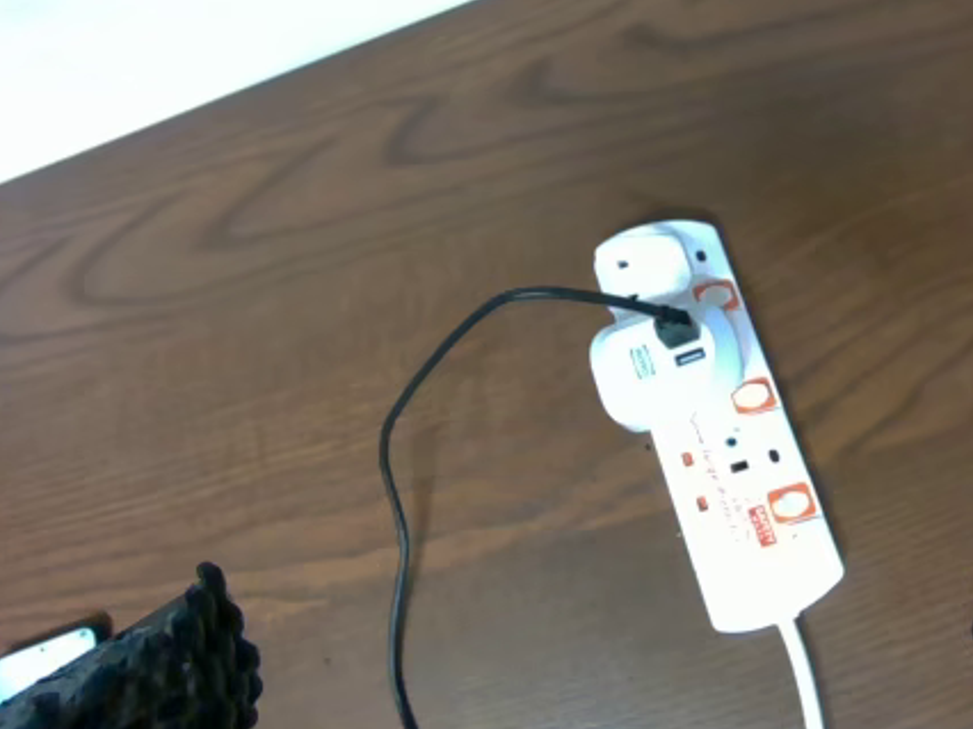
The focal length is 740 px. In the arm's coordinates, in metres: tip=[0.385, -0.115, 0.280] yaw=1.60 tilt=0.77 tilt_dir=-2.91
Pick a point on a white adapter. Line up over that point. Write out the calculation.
White adapter: pixel (684, 378)
Going straight down, the gripper lands at: (700, 607)
Offset right in the image ~ 0.000 m
Offset up in the image ~ 0.099 m
Image right, in the arm's axes = (cos(yaw), sin(yaw)) = (cos(1.60), sin(1.60)) = (-0.029, 1.000)
Image up, in the arm's axes = (-sin(yaw), cos(yaw)) = (-1.000, -0.029)
Move = offset right * image right + offset up * image up = 0.000 * (-0.029, 1.000) + 0.099 * (-1.000, -0.029) = (-0.099, -0.003) m
Goal = tip + move = (0.385, -0.115) + (-0.099, -0.003) = (0.286, -0.118) m
Length of the move = sqrt((-0.099)**2 + (-0.003)**2) = 0.099 m
Already lined up (within 0.02 m)? 0.099 >= 0.02, so no
